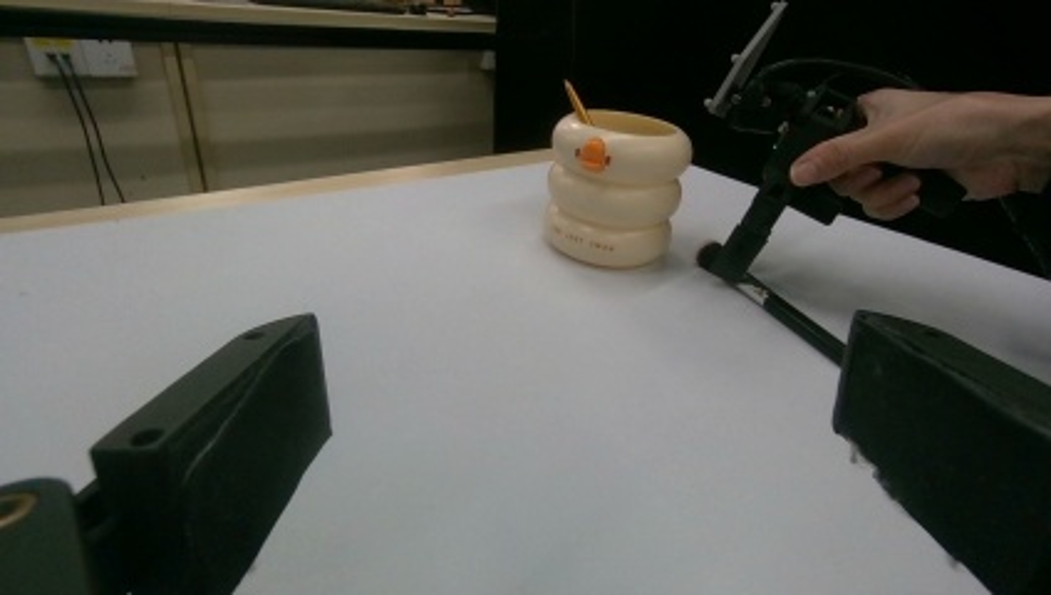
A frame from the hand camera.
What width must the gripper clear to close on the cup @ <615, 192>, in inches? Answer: Approximately 3.8 inches
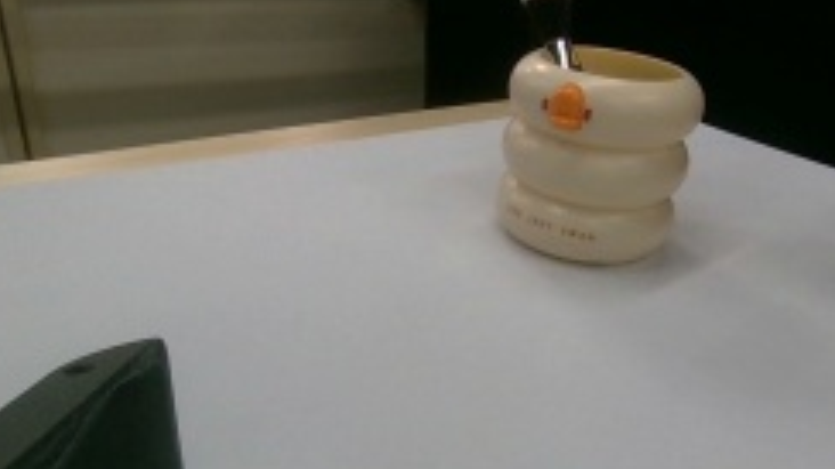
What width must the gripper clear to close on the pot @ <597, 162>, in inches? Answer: Approximately 3.9 inches
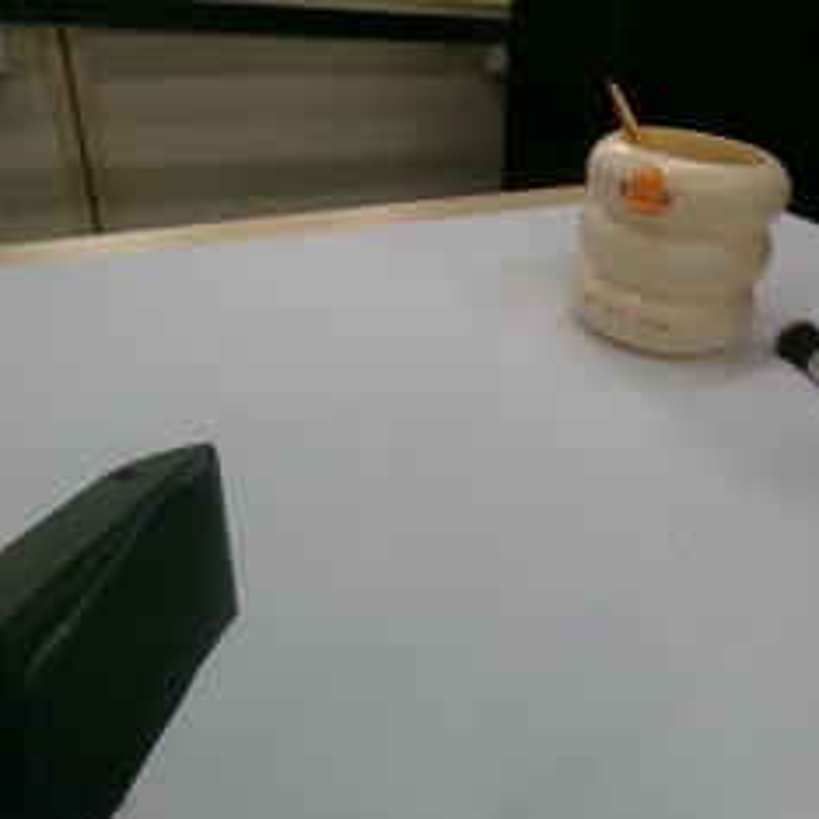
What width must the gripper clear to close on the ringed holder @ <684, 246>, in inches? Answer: Approximately 3.8 inches
